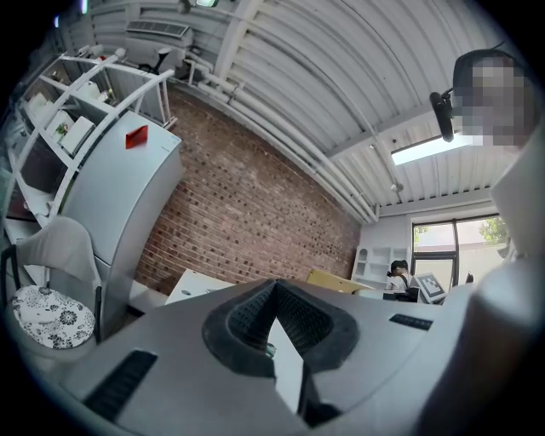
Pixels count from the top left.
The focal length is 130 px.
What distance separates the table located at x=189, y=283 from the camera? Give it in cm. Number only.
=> 70.8
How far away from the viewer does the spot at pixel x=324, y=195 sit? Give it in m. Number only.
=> 2.228
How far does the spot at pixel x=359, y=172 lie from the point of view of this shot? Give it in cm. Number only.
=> 199.9
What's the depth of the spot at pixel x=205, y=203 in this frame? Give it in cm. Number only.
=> 124.9
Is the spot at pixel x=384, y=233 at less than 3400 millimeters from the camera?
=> yes
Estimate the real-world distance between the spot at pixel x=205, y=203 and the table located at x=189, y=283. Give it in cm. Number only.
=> 81.0
